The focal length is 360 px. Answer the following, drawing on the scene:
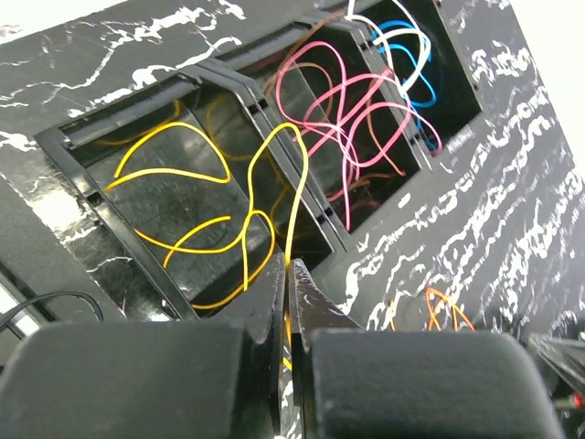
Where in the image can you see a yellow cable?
[215,146]

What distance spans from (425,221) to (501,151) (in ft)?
0.663

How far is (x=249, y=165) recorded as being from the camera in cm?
28.0

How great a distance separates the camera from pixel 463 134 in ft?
1.141

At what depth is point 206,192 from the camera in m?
0.294

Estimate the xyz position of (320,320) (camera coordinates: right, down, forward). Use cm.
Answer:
(0.7, 2.4, 8.8)

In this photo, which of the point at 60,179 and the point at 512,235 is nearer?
the point at 60,179

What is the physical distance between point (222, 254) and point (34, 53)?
19.5 cm

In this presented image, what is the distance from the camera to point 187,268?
0.283 m

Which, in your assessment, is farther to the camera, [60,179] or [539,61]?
[539,61]

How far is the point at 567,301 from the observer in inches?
22.84

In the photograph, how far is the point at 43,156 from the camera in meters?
0.243

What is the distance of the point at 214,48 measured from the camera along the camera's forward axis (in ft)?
1.014

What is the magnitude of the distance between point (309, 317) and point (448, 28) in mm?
371

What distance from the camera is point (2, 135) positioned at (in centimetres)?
23.2

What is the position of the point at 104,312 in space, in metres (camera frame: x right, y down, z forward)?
(-0.136, 0.064, 0.253)

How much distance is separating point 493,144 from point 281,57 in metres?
0.361

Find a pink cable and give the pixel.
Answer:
(340, 119)

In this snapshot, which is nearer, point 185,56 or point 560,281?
point 185,56
